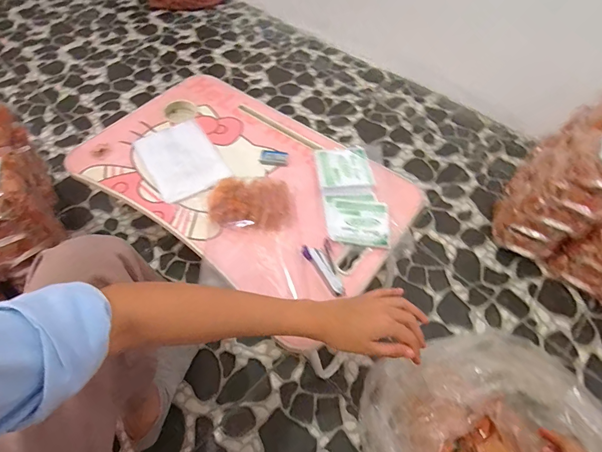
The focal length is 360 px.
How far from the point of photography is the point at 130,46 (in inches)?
47.82

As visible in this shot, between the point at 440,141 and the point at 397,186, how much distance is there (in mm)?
528

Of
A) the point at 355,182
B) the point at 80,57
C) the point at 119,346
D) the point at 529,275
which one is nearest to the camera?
the point at 119,346

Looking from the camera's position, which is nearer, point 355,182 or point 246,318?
point 246,318

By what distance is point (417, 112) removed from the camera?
1.173 m

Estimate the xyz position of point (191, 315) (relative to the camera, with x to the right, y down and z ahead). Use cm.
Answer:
(-9.9, 7.9, 30.8)

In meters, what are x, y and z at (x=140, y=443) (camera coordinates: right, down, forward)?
(-0.270, 0.364, 0.570)

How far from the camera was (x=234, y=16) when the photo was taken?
1399mm

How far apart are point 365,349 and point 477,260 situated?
0.596 metres

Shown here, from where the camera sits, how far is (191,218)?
592mm

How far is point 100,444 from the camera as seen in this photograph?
0.400 metres

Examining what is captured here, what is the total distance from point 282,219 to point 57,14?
1326 mm

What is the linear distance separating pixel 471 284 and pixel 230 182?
2.000ft

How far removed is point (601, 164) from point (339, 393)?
63.3 centimetres

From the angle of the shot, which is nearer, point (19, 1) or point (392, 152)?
point (392, 152)

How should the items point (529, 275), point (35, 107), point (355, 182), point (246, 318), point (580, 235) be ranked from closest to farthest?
point (246, 318)
point (355, 182)
point (580, 235)
point (529, 275)
point (35, 107)

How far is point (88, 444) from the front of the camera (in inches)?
15.28

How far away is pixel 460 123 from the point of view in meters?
1.160

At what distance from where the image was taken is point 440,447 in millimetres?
614

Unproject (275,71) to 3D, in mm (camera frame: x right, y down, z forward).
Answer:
(-95, -540, 1238)

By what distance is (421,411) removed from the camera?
0.635m

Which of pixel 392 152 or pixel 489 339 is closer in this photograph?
pixel 489 339

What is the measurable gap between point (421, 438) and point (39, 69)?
1.397 m
